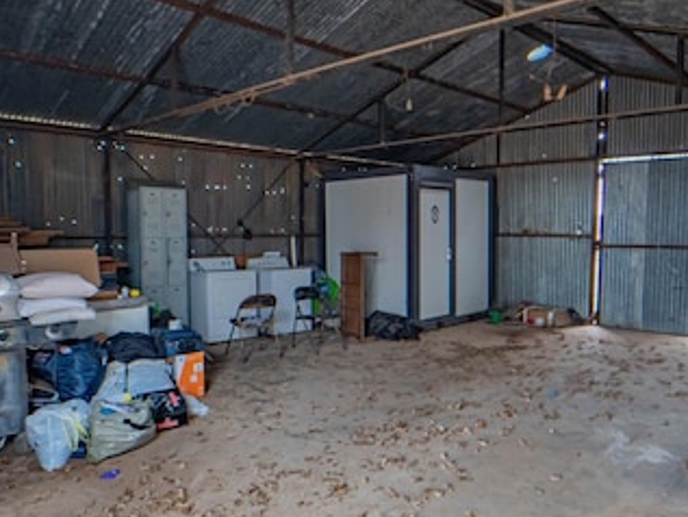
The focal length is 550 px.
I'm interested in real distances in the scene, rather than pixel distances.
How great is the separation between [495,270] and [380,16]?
617 centimetres

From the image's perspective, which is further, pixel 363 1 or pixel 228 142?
pixel 228 142

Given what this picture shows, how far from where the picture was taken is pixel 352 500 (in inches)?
143

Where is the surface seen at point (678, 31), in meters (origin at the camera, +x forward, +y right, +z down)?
(5.92, 3.58, -2.43)

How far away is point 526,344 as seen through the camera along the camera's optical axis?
8506 millimetres

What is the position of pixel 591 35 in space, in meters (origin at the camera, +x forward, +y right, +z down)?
(7.22, 3.23, -2.91)

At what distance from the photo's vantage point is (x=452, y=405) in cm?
558

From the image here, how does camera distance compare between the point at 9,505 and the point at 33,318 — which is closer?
the point at 9,505

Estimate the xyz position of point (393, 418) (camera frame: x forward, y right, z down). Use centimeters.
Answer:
(520, 47, 150)

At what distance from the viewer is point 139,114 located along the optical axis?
291 inches

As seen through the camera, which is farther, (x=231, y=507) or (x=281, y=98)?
(x=281, y=98)

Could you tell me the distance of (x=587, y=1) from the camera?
340cm

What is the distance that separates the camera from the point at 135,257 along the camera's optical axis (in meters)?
7.78

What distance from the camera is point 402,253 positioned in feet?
29.7

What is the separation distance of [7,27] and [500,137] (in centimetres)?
861

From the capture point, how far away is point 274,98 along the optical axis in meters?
8.01

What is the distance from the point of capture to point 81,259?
652 centimetres

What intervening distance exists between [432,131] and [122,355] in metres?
7.31

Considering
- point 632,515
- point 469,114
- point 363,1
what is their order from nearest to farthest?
point 632,515 → point 363,1 → point 469,114

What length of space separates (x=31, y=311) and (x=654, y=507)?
5.19 m

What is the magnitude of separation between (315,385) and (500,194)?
263 inches

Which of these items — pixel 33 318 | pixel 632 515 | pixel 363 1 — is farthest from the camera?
pixel 363 1

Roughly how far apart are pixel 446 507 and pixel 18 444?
11.3 ft
